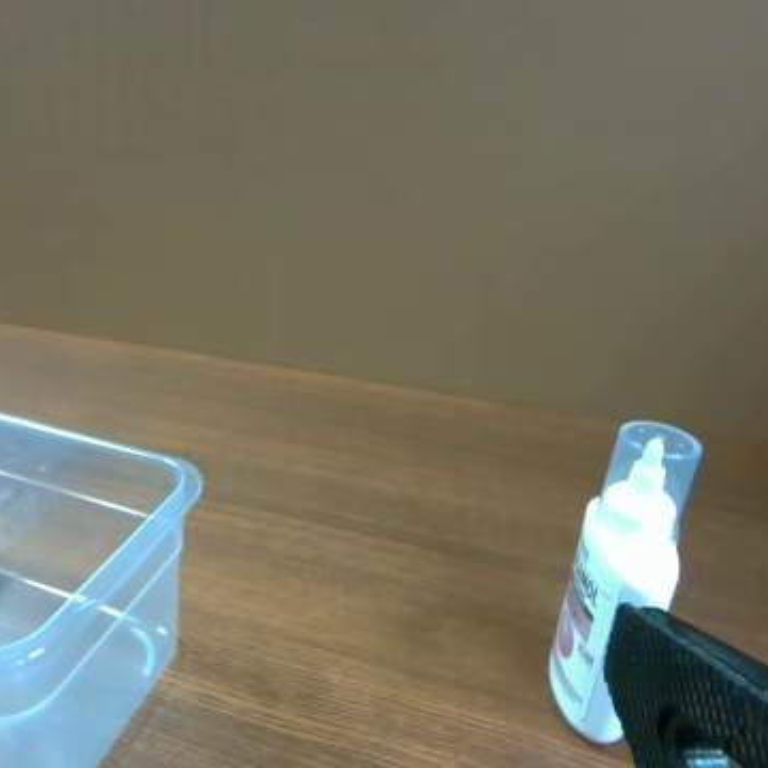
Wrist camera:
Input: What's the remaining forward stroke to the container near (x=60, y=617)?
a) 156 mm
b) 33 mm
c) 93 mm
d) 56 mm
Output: c
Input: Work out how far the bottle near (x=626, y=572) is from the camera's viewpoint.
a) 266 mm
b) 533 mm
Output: a
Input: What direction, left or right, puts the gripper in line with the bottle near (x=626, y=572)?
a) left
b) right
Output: b
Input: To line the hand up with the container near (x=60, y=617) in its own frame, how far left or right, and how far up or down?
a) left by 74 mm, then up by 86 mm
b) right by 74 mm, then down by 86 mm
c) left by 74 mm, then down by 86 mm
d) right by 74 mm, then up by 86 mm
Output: c
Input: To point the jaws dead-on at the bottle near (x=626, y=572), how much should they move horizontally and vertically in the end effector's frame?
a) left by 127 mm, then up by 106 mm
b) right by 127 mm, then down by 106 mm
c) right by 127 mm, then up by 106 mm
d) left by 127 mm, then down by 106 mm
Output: b
